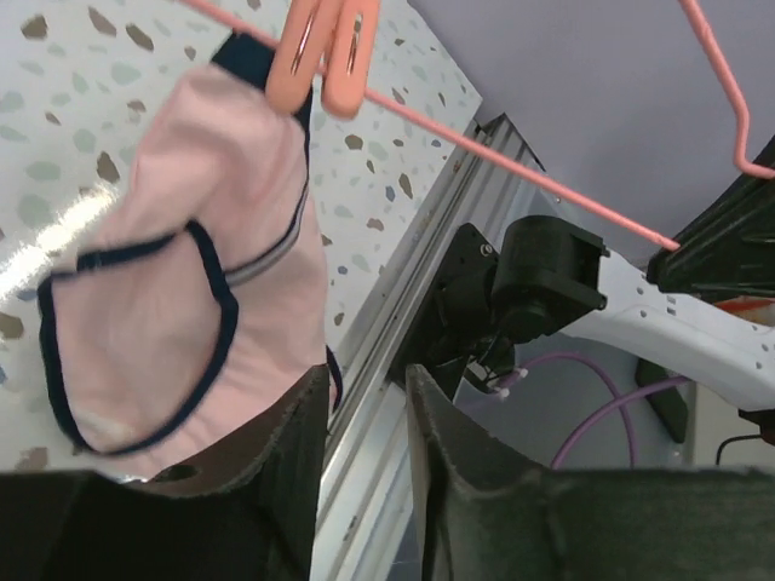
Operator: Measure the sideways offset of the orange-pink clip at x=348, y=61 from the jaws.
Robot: 0.007 m to the left.
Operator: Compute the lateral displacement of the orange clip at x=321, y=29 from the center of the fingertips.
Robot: 0.017 m to the left.
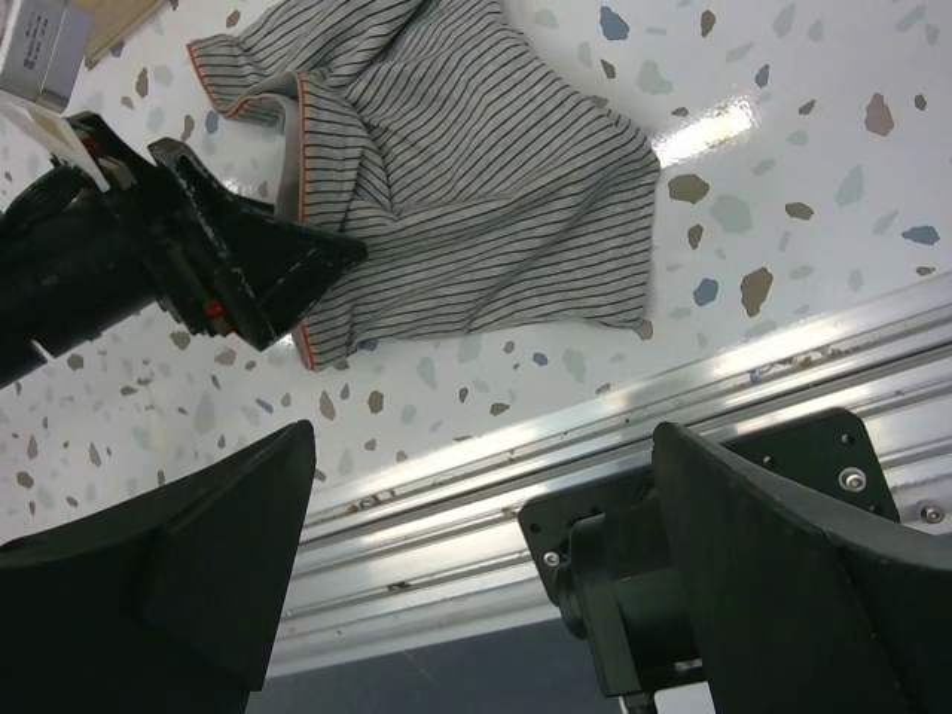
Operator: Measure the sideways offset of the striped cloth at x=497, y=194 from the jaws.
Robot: 0.007 m to the right.
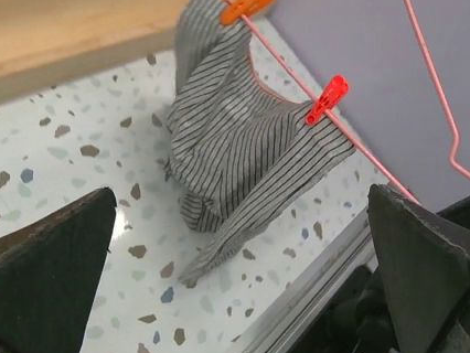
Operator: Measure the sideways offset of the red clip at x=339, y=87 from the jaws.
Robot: 0.069 m to the right.
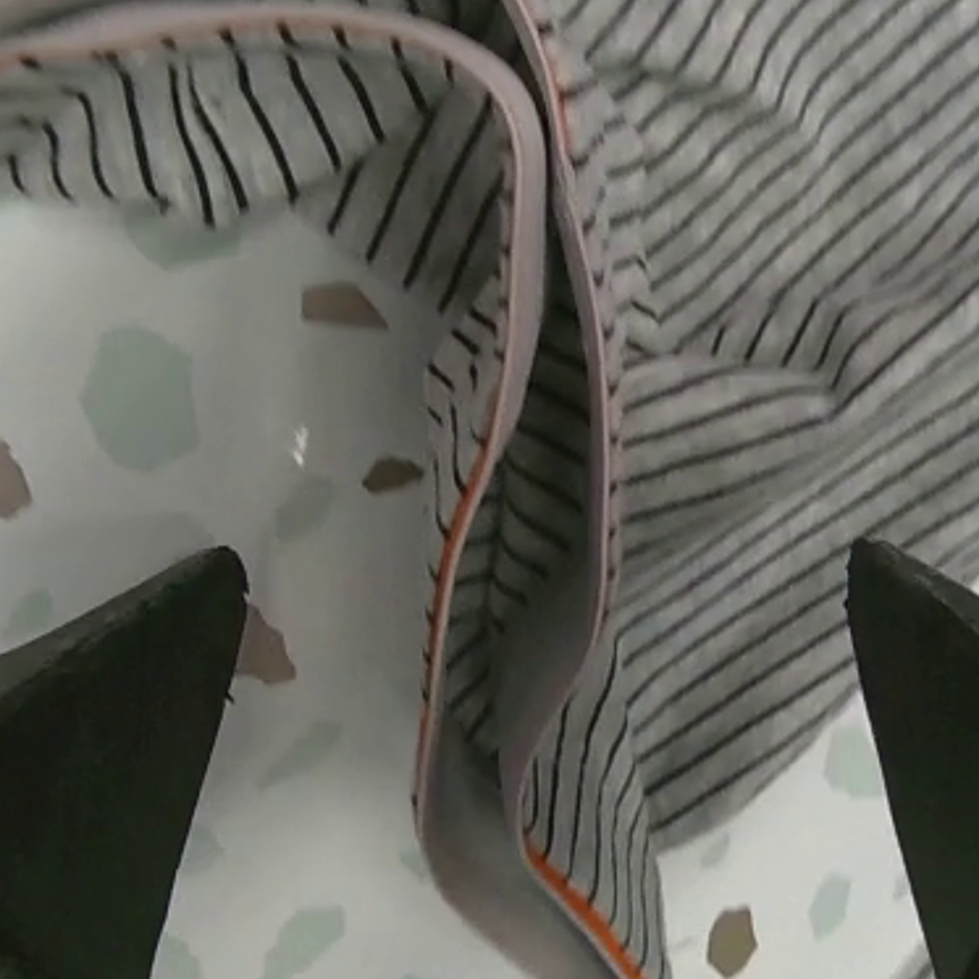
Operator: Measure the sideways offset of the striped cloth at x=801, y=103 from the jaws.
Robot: 0.043 m to the right.
